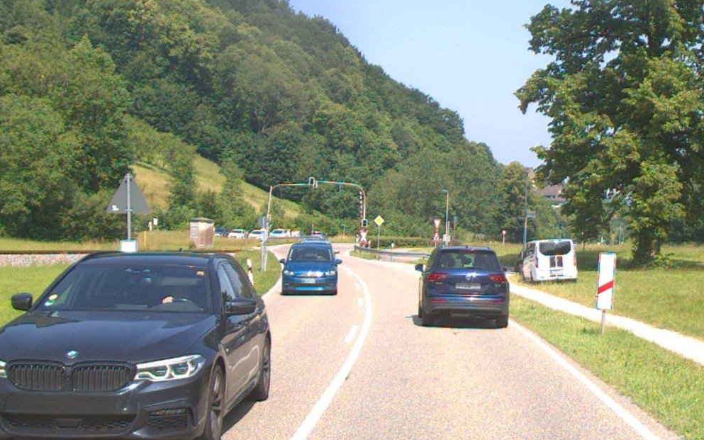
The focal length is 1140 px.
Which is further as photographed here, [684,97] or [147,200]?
[684,97]

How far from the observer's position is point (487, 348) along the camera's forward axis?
1873 centimetres

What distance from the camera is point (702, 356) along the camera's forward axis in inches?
727

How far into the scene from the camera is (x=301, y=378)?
14.2 m

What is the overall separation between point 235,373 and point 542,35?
187ft

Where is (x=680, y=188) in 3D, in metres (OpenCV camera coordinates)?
(18.37, -1.70, 62.65)

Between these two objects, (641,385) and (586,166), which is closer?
(641,385)

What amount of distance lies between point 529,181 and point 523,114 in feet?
15.4

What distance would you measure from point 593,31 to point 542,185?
9.97 m

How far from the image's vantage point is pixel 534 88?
65652 mm

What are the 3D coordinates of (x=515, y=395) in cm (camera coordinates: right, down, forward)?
(179, 185, 1250)

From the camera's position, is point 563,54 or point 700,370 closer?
point 700,370

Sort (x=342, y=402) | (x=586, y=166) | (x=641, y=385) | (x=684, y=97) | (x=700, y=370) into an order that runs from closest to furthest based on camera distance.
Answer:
1. (x=342, y=402)
2. (x=641, y=385)
3. (x=700, y=370)
4. (x=684, y=97)
5. (x=586, y=166)

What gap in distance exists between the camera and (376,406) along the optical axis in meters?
11.6

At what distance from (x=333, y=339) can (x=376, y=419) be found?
9464 millimetres

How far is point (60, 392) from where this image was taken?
9.09 meters

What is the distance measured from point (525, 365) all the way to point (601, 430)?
5.95 m

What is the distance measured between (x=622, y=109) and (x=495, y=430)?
5309 centimetres

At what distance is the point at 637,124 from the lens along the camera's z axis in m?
60.1

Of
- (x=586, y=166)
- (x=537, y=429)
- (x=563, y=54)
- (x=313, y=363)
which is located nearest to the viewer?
(x=537, y=429)

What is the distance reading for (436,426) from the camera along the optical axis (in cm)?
1023

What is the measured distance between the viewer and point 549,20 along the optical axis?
64.7 meters

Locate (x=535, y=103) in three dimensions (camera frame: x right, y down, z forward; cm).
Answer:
(1042, -636, 6466)
